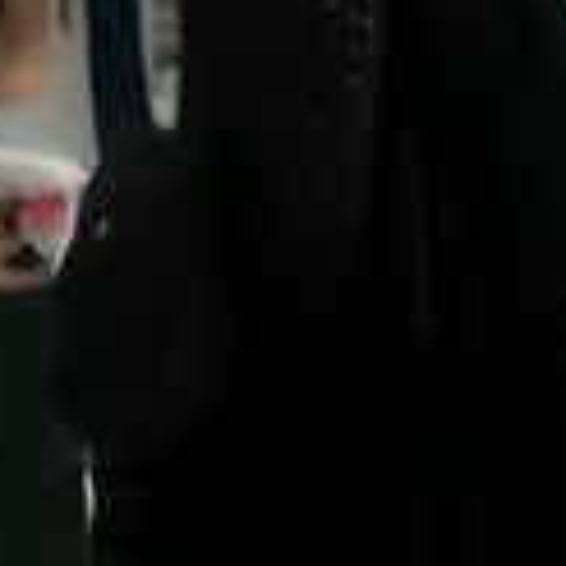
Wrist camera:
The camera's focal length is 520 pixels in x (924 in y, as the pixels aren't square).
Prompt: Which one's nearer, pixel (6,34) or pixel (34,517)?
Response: pixel (34,517)

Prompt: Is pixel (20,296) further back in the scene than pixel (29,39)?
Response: no

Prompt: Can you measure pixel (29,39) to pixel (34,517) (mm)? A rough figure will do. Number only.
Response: 843

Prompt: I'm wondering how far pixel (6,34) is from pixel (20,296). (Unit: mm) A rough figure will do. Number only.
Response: 717

